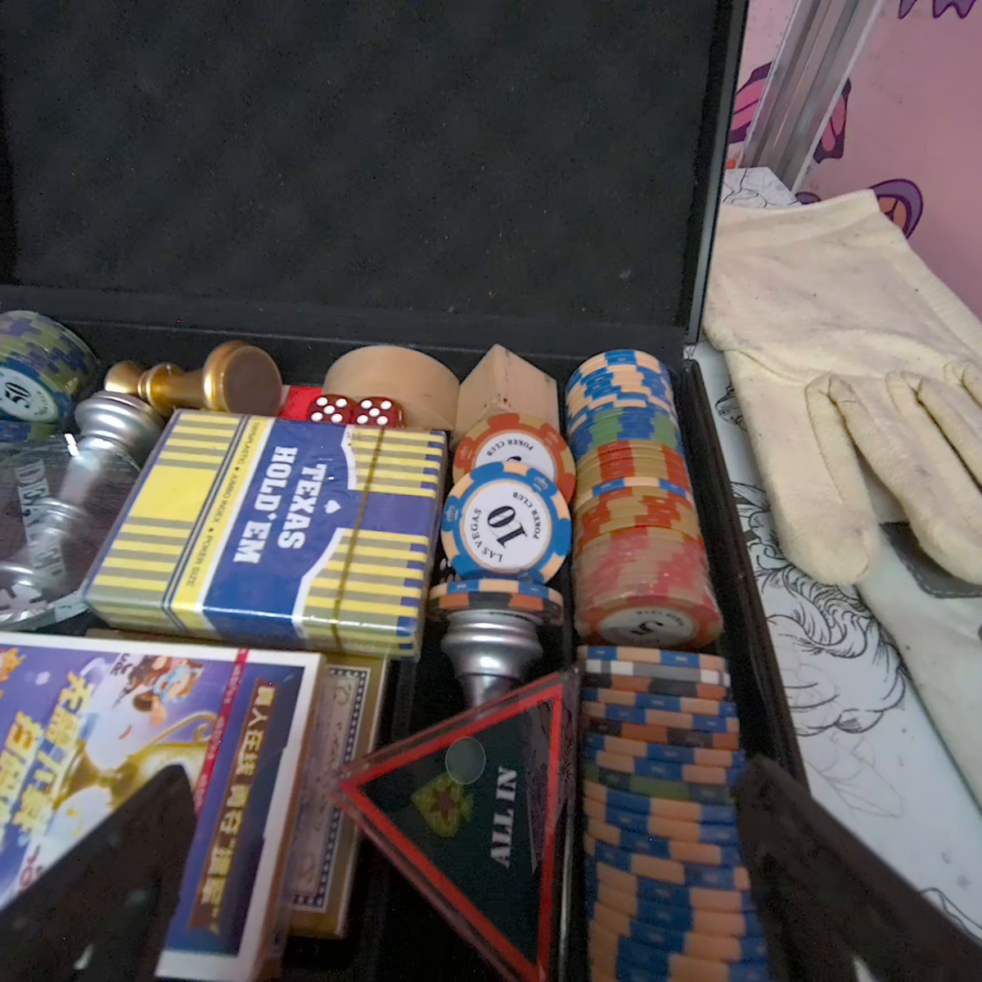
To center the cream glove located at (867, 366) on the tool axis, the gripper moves 17.0 cm right and 2.4 cm up.
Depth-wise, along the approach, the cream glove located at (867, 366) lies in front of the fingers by 16.9 cm.
